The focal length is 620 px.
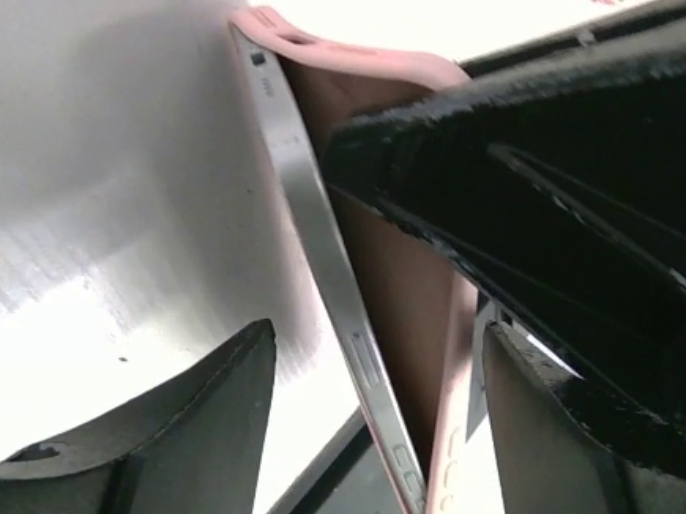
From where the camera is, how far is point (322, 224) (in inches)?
4.82

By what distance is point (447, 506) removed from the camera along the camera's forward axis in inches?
6.76

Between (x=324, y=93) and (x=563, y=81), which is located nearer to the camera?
(x=563, y=81)

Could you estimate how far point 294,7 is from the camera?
0.170 m

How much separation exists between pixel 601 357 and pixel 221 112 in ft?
0.370

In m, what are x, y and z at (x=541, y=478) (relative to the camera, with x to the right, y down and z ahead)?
(0.029, 0.033, 0.089)

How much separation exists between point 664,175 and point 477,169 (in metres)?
0.029

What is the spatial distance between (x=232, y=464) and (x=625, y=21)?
100 mm

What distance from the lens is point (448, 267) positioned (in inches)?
4.75

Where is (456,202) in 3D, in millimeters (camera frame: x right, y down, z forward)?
(20, -10, 109)

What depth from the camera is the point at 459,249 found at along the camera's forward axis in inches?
4.42

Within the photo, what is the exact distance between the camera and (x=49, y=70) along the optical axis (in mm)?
127

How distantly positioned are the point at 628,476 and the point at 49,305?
0.133 meters

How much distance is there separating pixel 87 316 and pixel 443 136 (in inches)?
4.09

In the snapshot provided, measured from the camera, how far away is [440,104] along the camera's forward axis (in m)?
0.102

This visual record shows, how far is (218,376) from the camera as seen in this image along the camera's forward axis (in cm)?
10.7

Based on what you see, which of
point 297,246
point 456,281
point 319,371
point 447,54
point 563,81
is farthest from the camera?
point 319,371

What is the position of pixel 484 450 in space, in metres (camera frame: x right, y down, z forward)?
(0.119, 0.161, 0.508)

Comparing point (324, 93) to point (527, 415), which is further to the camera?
point (324, 93)

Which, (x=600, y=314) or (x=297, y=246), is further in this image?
(x=297, y=246)

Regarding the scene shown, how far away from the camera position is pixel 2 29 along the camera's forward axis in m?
0.118

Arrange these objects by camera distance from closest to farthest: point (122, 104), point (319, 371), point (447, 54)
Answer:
point (122, 104)
point (447, 54)
point (319, 371)
